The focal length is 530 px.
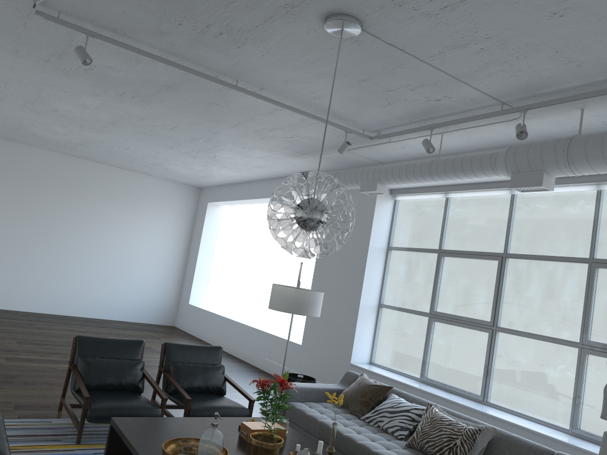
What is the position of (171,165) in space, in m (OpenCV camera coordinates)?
(-2.48, -1.16, 9.87)

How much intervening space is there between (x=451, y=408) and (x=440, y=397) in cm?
16

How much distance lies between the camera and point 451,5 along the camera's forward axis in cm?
300

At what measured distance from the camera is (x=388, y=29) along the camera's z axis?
11.2ft

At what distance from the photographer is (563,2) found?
9.17 feet

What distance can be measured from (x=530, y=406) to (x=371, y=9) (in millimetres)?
16799

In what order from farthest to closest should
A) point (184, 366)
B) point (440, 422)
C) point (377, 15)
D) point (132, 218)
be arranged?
point (132, 218) → point (184, 366) → point (440, 422) → point (377, 15)

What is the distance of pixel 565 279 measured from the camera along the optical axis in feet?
60.0

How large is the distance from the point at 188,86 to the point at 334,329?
3.73m

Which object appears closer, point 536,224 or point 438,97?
point 438,97

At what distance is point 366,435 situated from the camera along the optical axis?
4.21 m

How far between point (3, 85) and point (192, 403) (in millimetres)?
4502

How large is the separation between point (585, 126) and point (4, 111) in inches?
298

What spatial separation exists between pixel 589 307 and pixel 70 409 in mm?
4618

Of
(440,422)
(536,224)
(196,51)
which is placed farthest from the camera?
(536,224)

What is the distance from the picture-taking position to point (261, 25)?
11.9 feet

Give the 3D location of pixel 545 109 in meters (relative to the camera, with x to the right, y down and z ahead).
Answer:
(1.96, -0.96, 4.25)

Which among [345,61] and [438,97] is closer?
[345,61]

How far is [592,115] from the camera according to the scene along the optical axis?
13.9ft

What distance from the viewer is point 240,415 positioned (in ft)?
15.5

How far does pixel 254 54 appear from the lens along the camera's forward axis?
4.16 metres

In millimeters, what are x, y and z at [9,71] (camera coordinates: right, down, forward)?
(-3196, -1696, 5708)
